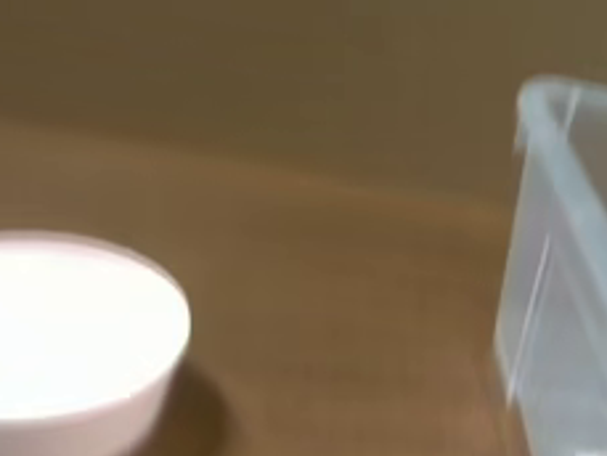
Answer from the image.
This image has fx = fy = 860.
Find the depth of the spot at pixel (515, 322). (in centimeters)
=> 42 cm
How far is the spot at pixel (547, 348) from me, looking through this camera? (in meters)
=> 0.36 m
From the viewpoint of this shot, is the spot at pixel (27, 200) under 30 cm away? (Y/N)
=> N
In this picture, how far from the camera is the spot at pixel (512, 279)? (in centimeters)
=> 42 cm
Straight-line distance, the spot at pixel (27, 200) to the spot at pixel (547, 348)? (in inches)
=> 13 in
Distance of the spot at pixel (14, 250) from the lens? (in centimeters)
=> 40 cm
